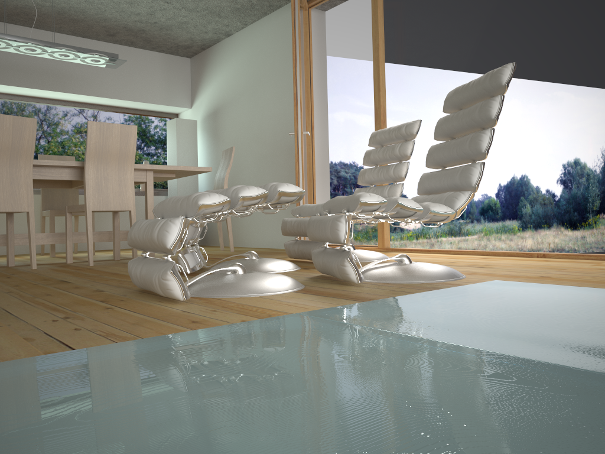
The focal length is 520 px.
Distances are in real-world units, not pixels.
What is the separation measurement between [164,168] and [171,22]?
2226 millimetres

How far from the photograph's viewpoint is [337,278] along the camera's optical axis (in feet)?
8.15

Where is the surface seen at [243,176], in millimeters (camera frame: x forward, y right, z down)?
(5902, -669, -392)

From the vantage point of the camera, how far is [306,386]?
2.86 ft

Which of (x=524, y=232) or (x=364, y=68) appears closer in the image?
(x=524, y=232)

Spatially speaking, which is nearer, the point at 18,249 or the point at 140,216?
the point at 18,249

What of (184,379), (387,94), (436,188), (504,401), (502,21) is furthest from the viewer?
(387,94)

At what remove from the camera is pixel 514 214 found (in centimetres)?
354

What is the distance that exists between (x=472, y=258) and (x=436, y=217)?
135 cm

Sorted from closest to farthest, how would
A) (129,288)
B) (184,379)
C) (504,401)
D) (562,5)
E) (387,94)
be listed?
(504,401)
(184,379)
(129,288)
(562,5)
(387,94)

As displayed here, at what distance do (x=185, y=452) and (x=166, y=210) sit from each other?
1594 mm

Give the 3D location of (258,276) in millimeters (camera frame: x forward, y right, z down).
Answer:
(2111, -177, 265)

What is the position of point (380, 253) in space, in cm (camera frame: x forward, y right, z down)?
(360, 54, 29)

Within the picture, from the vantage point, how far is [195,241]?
311 centimetres

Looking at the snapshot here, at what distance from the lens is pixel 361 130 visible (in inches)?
790

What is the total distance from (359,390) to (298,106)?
3646mm

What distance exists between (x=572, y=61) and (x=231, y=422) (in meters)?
3.30

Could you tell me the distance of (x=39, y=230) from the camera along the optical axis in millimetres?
5681

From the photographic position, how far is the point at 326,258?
240 centimetres

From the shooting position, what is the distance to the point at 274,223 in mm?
5440

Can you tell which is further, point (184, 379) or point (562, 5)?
point (562, 5)

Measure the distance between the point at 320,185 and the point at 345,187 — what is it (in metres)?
14.5

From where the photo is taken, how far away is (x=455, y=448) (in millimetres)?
625
